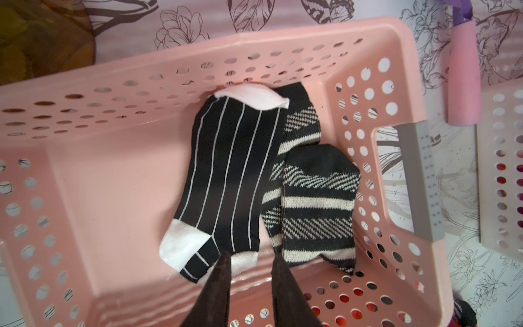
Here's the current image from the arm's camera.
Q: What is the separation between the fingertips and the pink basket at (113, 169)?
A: My estimate: 14.9 centimeters.
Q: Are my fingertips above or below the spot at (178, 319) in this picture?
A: The fingertips appear above the spot at (178, 319) in the picture.
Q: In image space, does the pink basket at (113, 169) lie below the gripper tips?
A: No.
